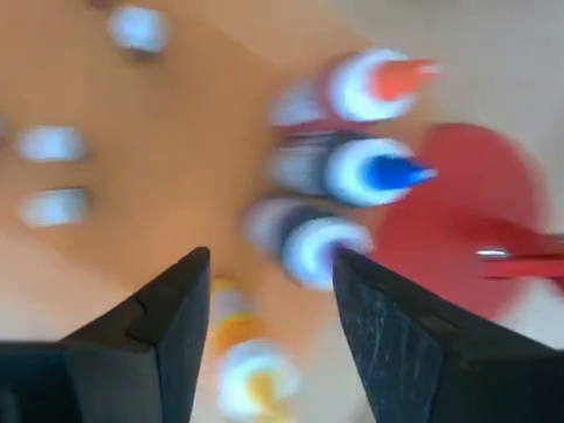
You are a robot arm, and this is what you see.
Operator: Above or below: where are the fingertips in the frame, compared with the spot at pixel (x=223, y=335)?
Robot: above
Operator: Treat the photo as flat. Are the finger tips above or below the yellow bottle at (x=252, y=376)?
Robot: above
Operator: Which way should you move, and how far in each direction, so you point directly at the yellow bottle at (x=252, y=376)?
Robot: left: 0.3 cm, down: 6.0 cm
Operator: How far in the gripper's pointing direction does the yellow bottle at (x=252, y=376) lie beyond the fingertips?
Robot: 2.3 cm
